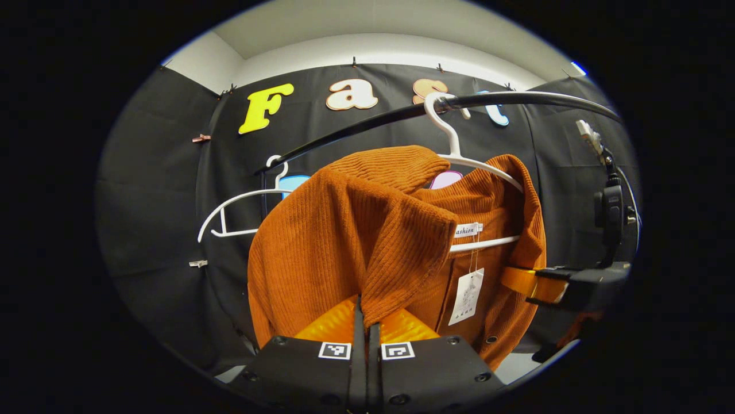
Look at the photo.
Between the white tag at (466, 296) and the spot at pixel (266, 240), the one closer to the camera is the spot at pixel (266, 240).
The z-distance from the camera to the rust-orange corduroy jacket at (350, 241) is 12 centimetres.
The rust-orange corduroy jacket at (350, 241) and the white tag at (466, 296) sit about 20 centimetres from each other.
In the real scene, the spot at pixel (421, 231) and the spot at pixel (248, 160) are separated by 89 centimetres, point to point.
The spot at pixel (256, 189) is at a depth of 72 centimetres.
From the camera's viewpoint, the closer of the spot at pixel (421, 231) and the spot at pixel (339, 152) is the spot at pixel (421, 231).
As the crow flies, the spot at pixel (339, 152) to the spot at pixel (294, 285) is 69 centimetres.
